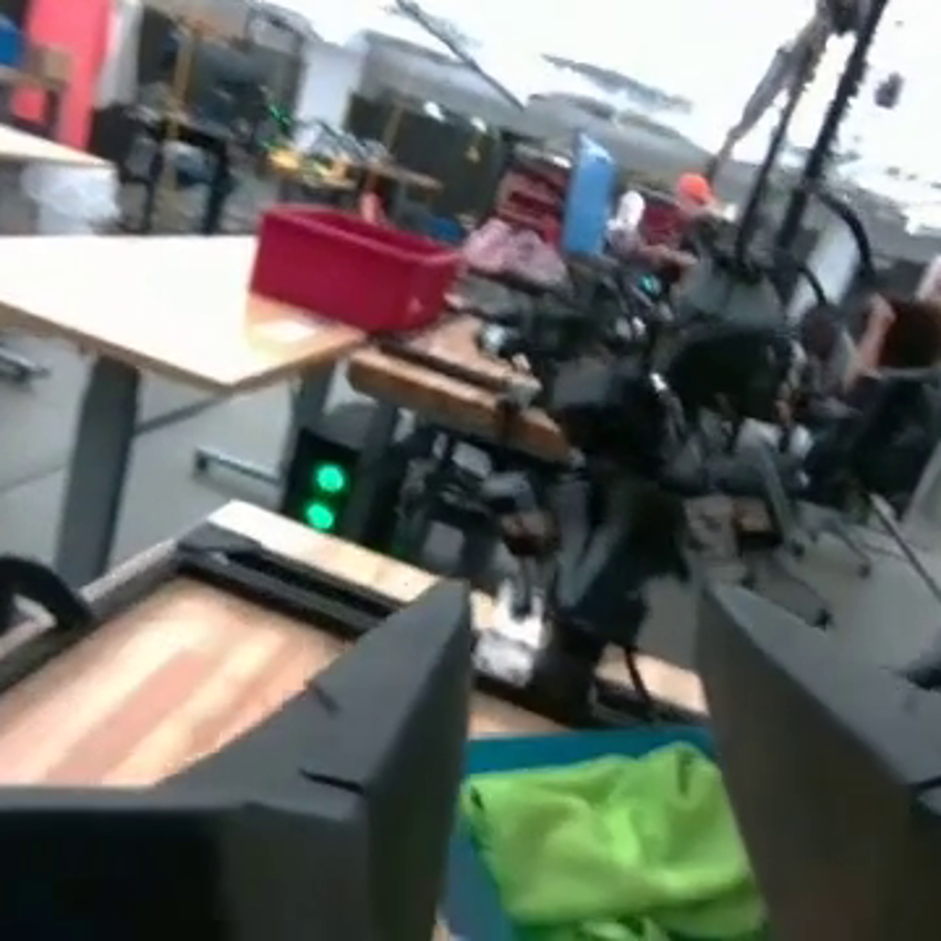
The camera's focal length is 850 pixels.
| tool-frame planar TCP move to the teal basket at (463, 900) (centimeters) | left 4.2 / down 33.4 |
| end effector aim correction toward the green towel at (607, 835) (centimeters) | right 4.3 / down 32.1 |
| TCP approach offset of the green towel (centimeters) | 30.9 |
